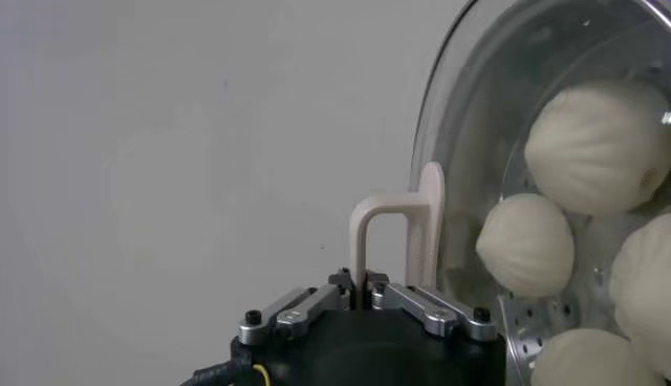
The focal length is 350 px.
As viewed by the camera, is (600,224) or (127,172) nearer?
(600,224)

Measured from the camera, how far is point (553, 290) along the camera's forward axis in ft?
0.789

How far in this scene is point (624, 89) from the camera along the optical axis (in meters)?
0.194

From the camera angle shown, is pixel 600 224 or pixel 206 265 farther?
pixel 206 265

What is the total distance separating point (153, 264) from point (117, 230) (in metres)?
0.071

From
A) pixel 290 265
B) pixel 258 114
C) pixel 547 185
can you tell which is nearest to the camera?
pixel 547 185

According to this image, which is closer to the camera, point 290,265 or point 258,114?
point 258,114

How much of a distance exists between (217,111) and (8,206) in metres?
0.331

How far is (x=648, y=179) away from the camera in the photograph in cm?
17.2

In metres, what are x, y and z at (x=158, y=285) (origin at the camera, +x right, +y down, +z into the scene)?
(-0.268, 0.133, 0.509)

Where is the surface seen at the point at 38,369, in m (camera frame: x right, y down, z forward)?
(-0.462, 0.266, 0.525)

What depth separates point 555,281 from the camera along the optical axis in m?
0.235

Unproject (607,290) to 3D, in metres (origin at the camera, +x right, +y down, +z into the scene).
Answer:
(0.167, 0.058, 0.212)

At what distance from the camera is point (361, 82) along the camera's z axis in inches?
18.60

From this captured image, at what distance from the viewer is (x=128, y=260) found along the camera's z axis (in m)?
0.502

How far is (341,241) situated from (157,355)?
33.4 centimetres

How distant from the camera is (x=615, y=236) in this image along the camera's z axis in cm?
20.7

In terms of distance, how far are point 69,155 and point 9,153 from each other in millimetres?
81

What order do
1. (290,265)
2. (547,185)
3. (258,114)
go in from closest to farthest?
(547,185) → (258,114) → (290,265)

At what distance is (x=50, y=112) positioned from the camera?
0.468 meters

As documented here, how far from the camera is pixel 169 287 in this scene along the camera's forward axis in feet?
1.672

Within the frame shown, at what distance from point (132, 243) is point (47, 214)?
0.413ft

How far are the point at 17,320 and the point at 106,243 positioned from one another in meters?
0.185
